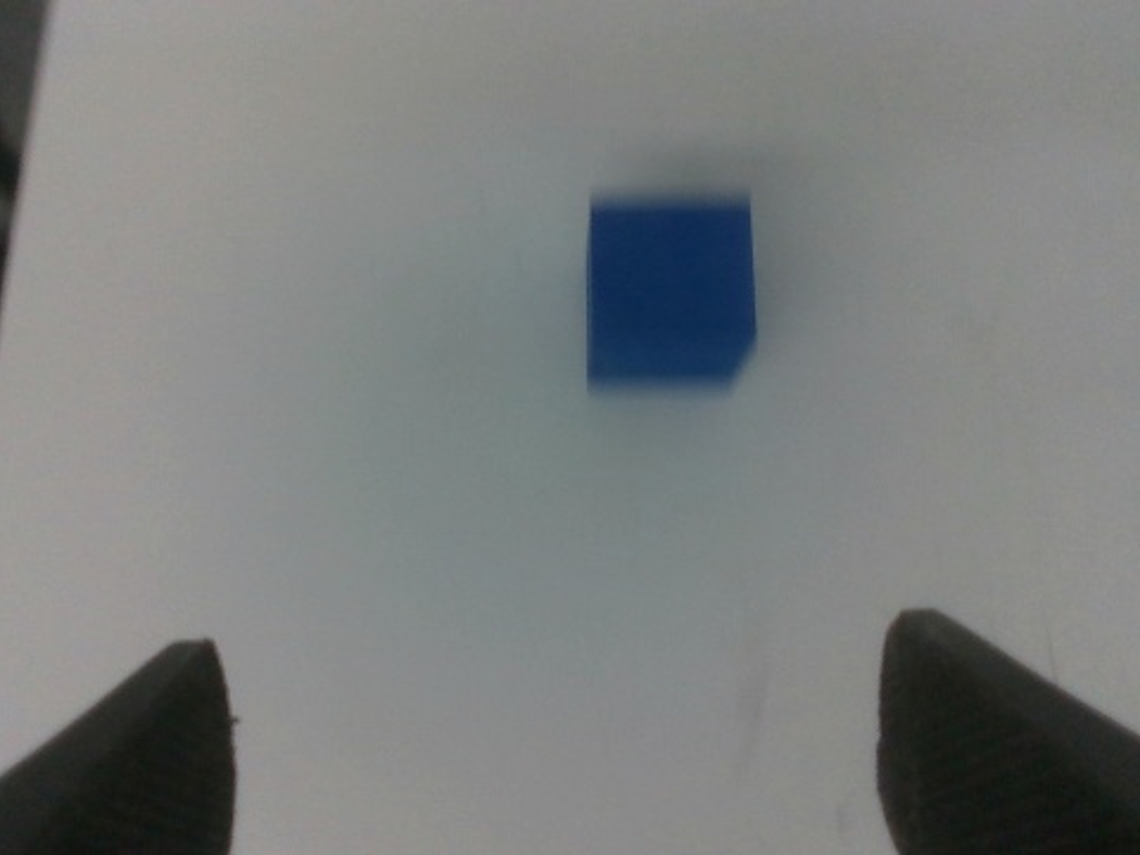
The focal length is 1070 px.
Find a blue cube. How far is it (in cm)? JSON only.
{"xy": [673, 290], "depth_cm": 30.4}
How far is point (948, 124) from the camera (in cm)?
36.7
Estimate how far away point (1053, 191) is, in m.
0.360
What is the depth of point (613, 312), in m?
0.304
